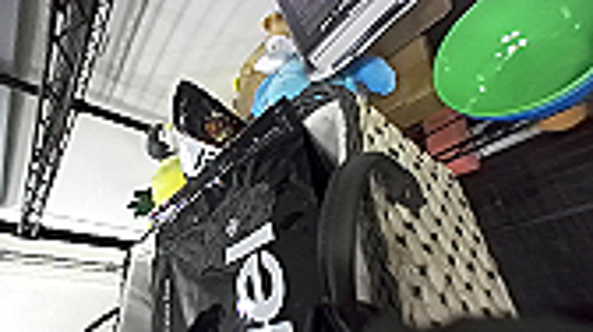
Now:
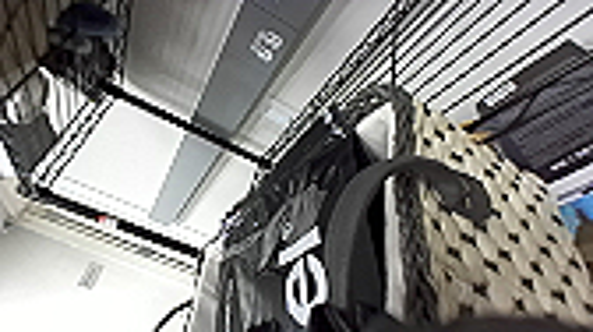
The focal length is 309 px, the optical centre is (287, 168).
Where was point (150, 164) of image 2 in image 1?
out of view
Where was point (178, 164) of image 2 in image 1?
out of view
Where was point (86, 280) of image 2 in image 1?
out of view
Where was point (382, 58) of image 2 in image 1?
out of view
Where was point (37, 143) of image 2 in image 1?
out of view
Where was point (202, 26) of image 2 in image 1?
out of view
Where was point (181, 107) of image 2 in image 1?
out of view
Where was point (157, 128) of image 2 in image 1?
out of view
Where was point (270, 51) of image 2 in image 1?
out of view
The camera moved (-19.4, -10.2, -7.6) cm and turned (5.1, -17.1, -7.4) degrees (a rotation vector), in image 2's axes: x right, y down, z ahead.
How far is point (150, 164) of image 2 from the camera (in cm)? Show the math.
Match in image 1: out of view, so can't triangulate
Depth by eye ≈ 117.1 cm
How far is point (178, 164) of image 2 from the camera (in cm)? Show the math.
Match in image 1: out of view, so can't triangulate
Depth by eye ≈ 110.5 cm
